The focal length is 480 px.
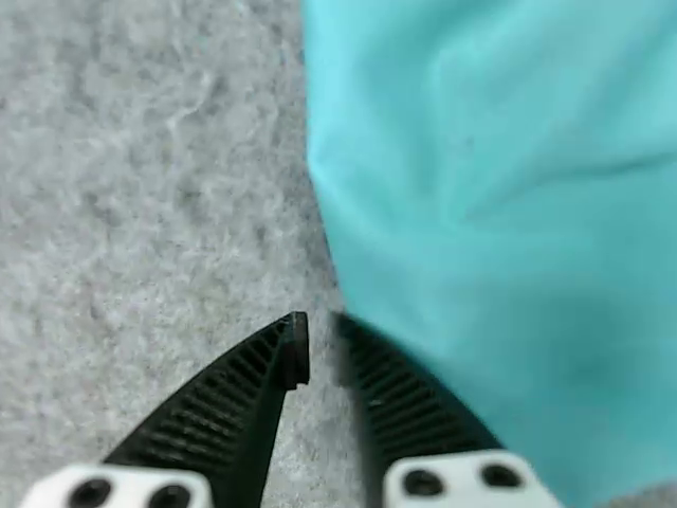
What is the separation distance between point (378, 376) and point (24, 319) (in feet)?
0.35

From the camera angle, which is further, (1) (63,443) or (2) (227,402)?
(1) (63,443)

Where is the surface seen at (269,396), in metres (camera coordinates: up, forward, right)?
(-0.032, 0.104, -0.012)

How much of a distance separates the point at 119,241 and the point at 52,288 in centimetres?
2.5

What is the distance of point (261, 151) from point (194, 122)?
2.0 cm

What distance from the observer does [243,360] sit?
0.11 metres

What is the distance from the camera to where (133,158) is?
13.5 cm

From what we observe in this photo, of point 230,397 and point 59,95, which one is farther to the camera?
point 59,95

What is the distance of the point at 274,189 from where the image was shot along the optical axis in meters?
0.14

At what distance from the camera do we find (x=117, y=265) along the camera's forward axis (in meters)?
0.14

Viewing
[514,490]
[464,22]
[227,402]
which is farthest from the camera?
[464,22]

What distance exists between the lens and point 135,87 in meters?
0.13

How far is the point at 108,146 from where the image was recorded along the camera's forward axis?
0.442 feet

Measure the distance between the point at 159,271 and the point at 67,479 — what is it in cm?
7.5

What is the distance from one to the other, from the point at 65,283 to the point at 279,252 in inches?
2.50

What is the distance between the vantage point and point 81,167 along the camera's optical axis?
13.5cm

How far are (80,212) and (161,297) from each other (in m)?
0.03

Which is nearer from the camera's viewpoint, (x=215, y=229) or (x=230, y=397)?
(x=230, y=397)

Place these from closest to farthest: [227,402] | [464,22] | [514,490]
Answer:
[514,490] < [227,402] < [464,22]

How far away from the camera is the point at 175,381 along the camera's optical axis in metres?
0.15

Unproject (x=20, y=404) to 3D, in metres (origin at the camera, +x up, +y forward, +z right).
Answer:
(-0.048, 0.149, -0.094)

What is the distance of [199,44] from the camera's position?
0.427 ft

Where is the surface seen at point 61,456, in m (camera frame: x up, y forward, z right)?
(-0.066, 0.153, -0.083)
